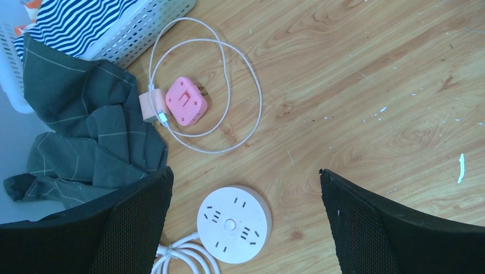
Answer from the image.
1. To centre the grey cloth located at column 103, row 150 by trimming the frame, which side should I trim, right or left?
right
2. For 'the gripper does not have the pink cube charger located at column 186, row 102 on its ___ side' to be inaccurate in the camera view, which word goes in the blank, right or left?
left
